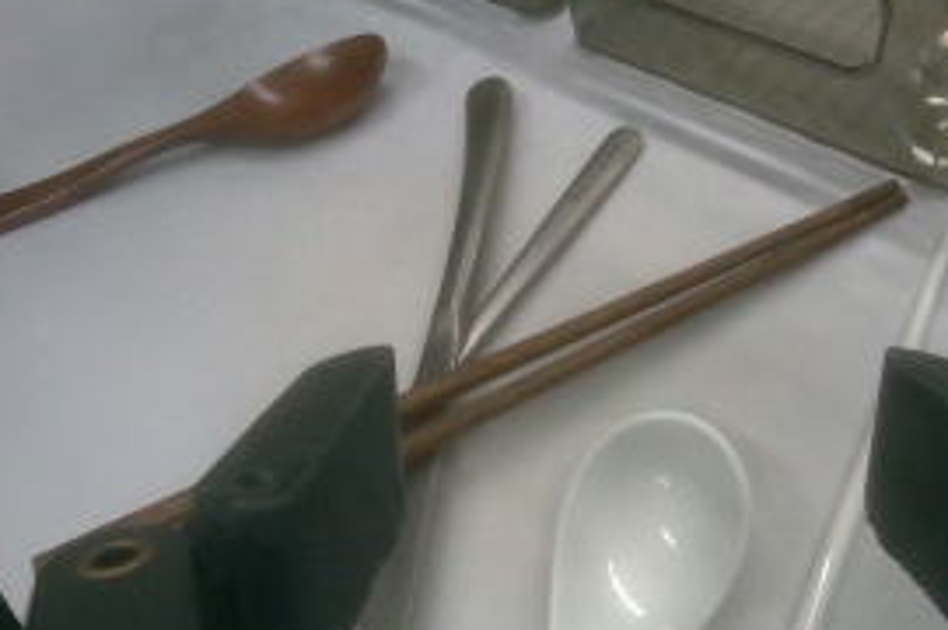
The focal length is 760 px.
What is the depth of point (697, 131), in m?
0.255
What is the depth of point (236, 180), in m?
0.274
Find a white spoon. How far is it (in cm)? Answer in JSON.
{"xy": [652, 530], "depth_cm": 17.3}
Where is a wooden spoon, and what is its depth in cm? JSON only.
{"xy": [313, 92], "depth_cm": 27.2}
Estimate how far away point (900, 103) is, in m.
0.211
